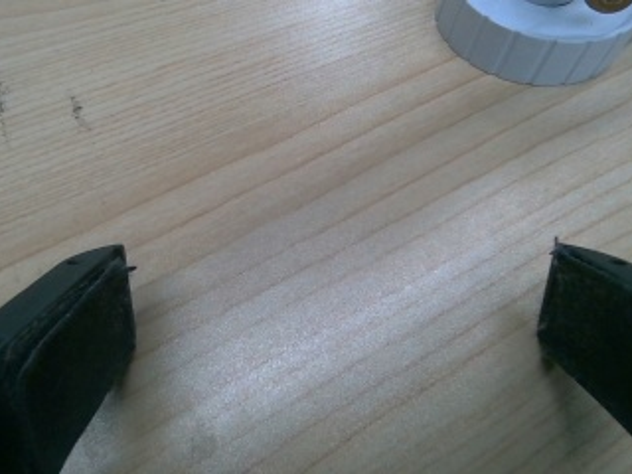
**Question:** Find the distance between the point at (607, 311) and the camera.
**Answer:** 7.5 cm.

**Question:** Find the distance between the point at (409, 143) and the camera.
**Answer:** 12.2 cm.

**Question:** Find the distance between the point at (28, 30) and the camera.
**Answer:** 13.8 cm.

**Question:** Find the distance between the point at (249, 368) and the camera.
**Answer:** 9.3 cm.

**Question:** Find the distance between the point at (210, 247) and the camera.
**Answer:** 10.5 cm.

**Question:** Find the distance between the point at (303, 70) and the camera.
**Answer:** 13.4 cm.

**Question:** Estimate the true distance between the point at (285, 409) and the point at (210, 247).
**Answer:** 4.2 cm.

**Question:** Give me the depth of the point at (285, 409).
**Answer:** 8.9 cm.

